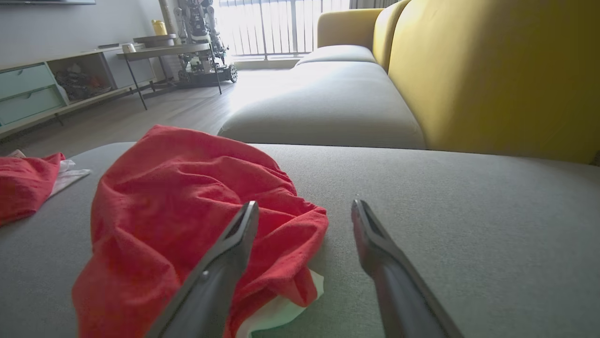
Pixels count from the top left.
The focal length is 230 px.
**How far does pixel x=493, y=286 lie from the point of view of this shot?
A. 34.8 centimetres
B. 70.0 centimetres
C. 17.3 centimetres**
C

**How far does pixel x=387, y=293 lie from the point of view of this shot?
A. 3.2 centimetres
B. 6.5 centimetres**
B

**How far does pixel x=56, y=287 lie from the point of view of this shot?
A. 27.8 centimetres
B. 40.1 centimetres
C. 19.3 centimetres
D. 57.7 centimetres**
C

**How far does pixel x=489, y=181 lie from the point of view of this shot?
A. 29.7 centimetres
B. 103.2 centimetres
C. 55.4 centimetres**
A

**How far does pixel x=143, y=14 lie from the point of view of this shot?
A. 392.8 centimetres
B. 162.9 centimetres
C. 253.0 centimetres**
C

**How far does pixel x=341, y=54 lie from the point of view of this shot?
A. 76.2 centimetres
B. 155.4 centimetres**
B

